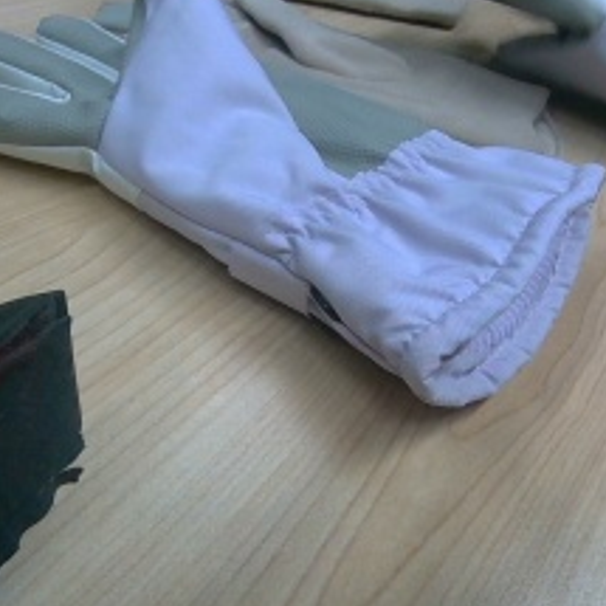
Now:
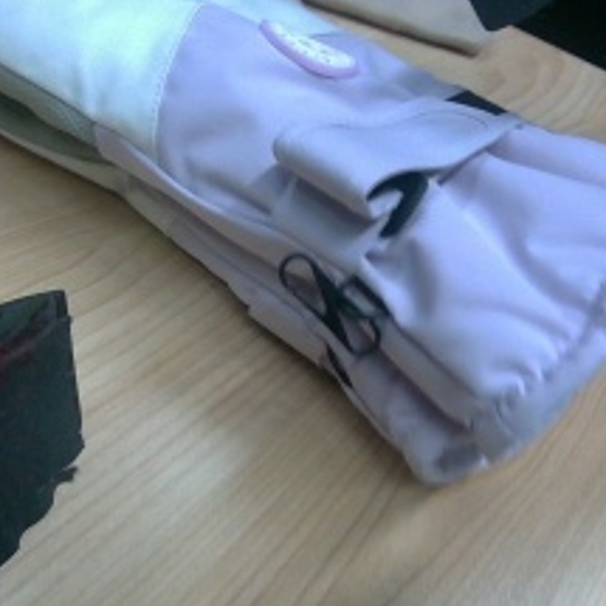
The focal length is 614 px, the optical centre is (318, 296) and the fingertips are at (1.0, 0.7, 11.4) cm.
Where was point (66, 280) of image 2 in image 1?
[51, 268]
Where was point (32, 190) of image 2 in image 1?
[10, 189]
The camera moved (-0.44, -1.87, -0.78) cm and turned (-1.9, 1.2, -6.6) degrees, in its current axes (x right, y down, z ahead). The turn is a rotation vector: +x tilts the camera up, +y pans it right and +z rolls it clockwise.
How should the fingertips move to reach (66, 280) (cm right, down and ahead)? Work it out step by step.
In image 1: (51, 268)
Lens distortion: small
Without the rotation = (51, 268) rotated by (1.9, -1.2, 6.6) degrees = (41, 216)
Shift in y = 216 - 280 = -64 px
Pixels from centre = 216 - 296 = -80 px
Depth = (focal length * move down - pixels from centre * move ahead) / shift = (614 * (-1.87) - (-80) * (-0.78)) / (-64) = (-1148.18 - 62.4) / (-64) = -1210.58 / (-64) = 18.9 cm
Right of the camera = (x - centre x) * depth / focal length = (66 - 318) * 18.9 / 614 = -7.8 cm
Down from the camera = (y - centre y) * depth / focal length = (280 - 296) * 18.9 / 614 = -0.5 cm
Offset = (right, down, depth) - fingertips = (-7.8, -0.5, 18.9) - (1.0, 0.7, 11.4) = (-8.8, -1.2, 7.5) cm
Would closing now pinch that exact spot? no
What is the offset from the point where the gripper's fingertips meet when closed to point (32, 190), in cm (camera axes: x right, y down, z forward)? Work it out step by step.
In image 1: (10, 189)
Lens distortion: small
Without the rotation = (10, 189) rotated by (1.9, -1.2, 6.6) degrees = (7, 130)
Shift in y = 130 - 190 = -60 px
Pixels from centre = 130 - 296 = -166 px
Depth = (focal length * move down - pixels from centre * move ahead) / shift = (614 * (-1.87) - (-166) * (-0.78)) / (-60) = (-1148.18 - 129.48) / (-60) = -1277.66 / (-60) = 21.3 cm
Right of the camera = (x - centre x) * depth / focal length = (32 - 318) * 21.3 / 614 = -9.9 cm
Down from the camera = (y - centre y) * depth / focal length = (190 - 296) * 21.3 / 614 = -3.7 cm
Offset = (right, down, depth) - fingertips = (-9.9, -3.7, 21.3) - (1.0, 0.7, 11.4) = (-10.9, -4.4, 9.9) cm
Would closing now pinch that exact spot? no
